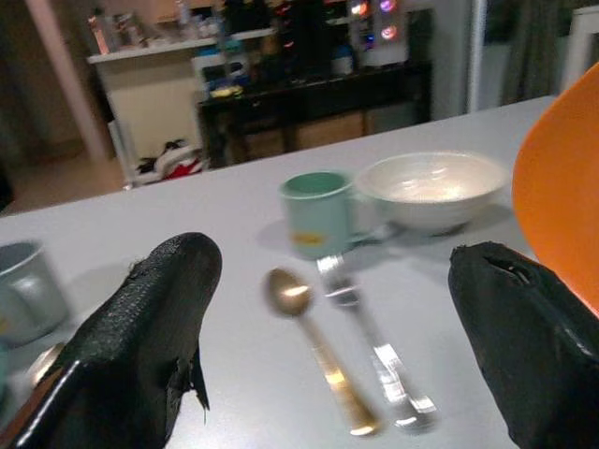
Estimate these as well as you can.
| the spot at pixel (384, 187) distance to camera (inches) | 19.7 |
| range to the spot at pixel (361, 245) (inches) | 17.8 |
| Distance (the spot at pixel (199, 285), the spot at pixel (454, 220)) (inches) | 14.9 |
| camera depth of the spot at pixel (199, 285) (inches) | 3.4 |
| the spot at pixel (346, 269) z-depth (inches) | 16.4 |
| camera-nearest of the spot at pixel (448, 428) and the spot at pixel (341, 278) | spot at pixel (448, 428) |
